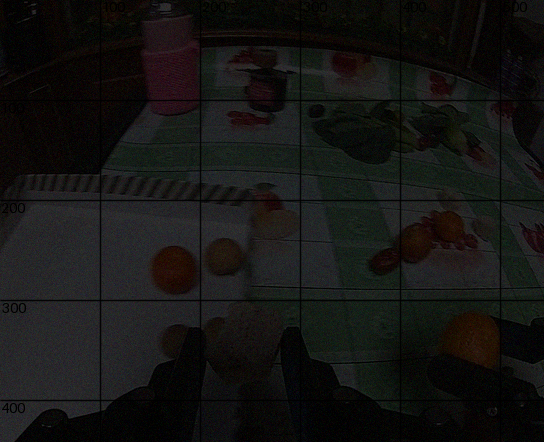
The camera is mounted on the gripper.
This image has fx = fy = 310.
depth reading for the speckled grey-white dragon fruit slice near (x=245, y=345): 4 in
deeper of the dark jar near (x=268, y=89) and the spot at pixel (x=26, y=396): the dark jar near (x=268, y=89)
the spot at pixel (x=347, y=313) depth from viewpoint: 8 in
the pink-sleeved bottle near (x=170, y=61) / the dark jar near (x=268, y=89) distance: 6 in
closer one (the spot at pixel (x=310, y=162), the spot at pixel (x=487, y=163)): the spot at pixel (x=310, y=162)
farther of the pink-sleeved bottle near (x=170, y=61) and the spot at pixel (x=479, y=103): the spot at pixel (x=479, y=103)
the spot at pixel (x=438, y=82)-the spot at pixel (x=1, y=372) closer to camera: the spot at pixel (x=1, y=372)
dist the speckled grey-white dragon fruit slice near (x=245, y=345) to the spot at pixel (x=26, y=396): 6 in
